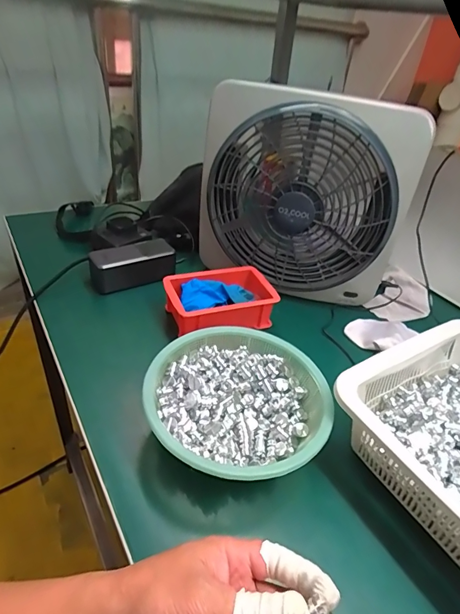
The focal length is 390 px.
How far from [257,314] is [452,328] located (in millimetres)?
243

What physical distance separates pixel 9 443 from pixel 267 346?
123.4 cm

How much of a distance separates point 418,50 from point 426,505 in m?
2.764

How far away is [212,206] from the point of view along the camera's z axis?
61.2 cm

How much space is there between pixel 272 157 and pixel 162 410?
1.232 feet

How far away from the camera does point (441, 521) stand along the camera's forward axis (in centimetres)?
32.6

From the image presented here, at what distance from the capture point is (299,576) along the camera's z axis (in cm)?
25.2

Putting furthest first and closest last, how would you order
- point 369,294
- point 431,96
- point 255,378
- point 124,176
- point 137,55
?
point 431,96 → point 124,176 → point 137,55 → point 369,294 → point 255,378

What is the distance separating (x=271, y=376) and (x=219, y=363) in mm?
62

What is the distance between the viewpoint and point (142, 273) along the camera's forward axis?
621mm

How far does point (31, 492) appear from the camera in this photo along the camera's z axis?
1.194 metres

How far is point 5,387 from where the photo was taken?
4.767 ft

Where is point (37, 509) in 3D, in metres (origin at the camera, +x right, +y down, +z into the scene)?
(-0.574, 0.604, 1.160)

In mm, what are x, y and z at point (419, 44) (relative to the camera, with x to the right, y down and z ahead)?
(1109, -1533, 2270)

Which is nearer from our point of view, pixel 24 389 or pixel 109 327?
pixel 109 327

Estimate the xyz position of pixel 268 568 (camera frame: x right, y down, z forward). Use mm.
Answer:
(26, 178, 266)

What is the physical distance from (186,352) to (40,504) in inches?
41.00

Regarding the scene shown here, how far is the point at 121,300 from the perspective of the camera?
0.622 m

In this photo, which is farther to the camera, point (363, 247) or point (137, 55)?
point (137, 55)

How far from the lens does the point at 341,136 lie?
51.6 centimetres

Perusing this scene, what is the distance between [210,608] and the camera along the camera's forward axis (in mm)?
225

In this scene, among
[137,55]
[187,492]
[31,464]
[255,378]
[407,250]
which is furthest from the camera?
[137,55]
